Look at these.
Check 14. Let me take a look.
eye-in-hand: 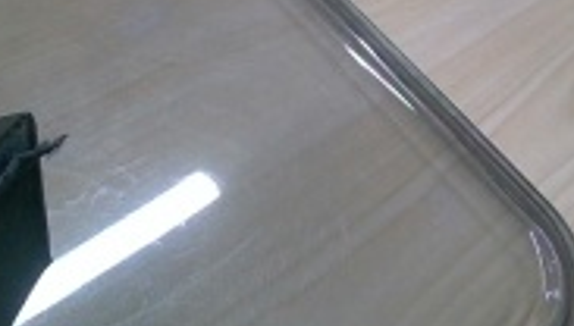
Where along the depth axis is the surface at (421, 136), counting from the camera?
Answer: 19.2 cm
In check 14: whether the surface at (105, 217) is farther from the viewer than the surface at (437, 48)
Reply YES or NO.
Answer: NO
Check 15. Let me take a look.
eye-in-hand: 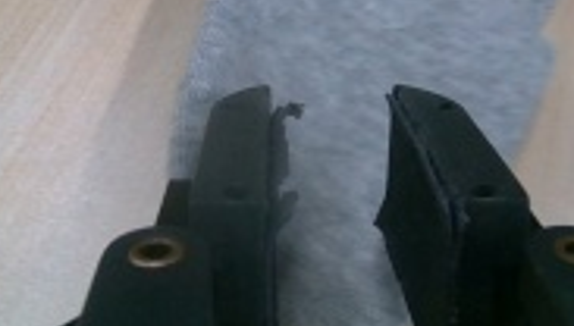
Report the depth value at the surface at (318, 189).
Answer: 11.6 cm
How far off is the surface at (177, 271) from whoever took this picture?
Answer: 6.6 cm
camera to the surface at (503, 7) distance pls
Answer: 15.7 cm
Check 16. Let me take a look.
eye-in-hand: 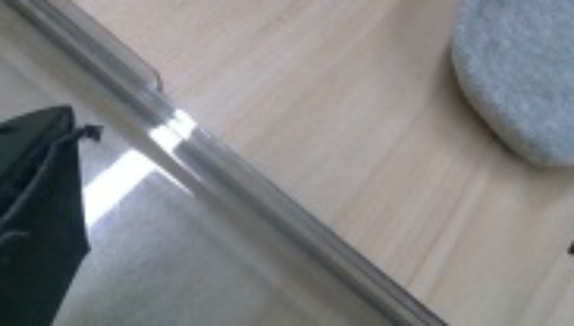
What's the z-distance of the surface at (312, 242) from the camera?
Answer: 15.1 cm
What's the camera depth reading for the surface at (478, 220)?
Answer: 16.6 cm
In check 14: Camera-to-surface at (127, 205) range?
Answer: 15.2 cm
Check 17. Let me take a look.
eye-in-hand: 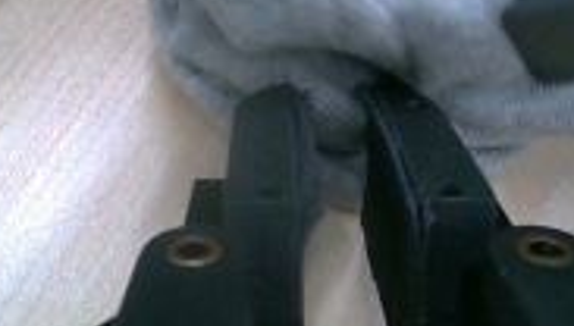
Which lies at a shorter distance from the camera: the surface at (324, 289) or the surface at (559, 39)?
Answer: the surface at (559, 39)
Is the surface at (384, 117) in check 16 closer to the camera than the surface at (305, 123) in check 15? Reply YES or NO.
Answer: NO
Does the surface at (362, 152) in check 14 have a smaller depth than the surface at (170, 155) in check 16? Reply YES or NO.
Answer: NO
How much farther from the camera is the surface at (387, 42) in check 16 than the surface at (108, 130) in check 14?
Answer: 2.7 cm
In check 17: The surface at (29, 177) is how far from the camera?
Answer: 10.6 cm
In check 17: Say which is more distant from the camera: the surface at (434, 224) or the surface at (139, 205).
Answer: the surface at (139, 205)
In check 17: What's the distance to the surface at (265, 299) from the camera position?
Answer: 6.9 cm
